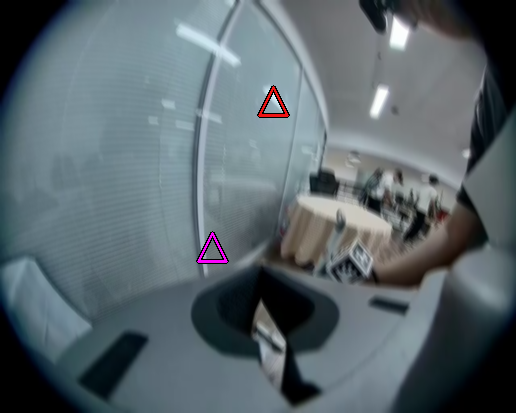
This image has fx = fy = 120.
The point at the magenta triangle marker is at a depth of 784 mm.
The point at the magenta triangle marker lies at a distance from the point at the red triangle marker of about 1203 mm.
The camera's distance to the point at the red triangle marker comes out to 795 mm.
